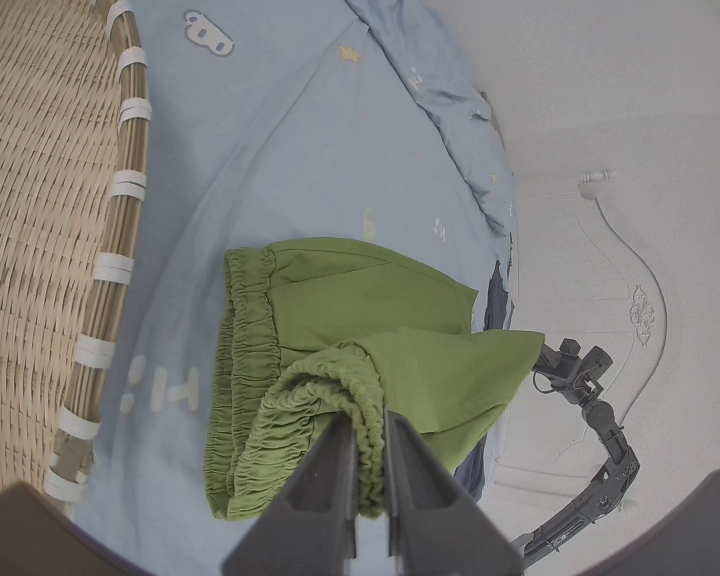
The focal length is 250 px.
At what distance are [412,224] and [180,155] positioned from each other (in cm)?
29.2

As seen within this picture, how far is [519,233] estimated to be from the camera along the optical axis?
1.063m

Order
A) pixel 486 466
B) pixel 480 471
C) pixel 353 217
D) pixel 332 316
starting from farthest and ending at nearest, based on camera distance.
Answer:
1. pixel 486 466
2. pixel 480 471
3. pixel 353 217
4. pixel 332 316

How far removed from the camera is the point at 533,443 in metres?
0.728

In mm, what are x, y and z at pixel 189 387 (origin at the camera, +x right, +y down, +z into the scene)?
(-102, 59, 129)

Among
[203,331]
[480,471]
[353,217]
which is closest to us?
[203,331]

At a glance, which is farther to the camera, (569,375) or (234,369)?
(569,375)

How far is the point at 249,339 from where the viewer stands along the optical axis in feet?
0.470

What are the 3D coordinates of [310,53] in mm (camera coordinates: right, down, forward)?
(-55, -248, 205)

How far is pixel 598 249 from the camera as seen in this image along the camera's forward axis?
31.25 inches

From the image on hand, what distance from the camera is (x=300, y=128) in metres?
0.202

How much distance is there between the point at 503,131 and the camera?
1.311 meters

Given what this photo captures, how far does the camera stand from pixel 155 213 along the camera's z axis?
11.9 centimetres

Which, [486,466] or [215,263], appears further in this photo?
[486,466]

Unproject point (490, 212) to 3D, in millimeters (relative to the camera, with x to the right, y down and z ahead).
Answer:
(394, -229, 690)

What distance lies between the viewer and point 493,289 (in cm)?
69.5

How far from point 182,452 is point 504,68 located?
1748 millimetres

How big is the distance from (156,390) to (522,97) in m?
1.817

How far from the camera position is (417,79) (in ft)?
1.194

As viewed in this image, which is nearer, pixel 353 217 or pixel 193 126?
pixel 193 126

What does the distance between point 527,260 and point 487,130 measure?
65.8cm

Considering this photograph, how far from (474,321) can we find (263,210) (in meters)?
0.538

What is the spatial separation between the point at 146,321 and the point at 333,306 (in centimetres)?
13.6
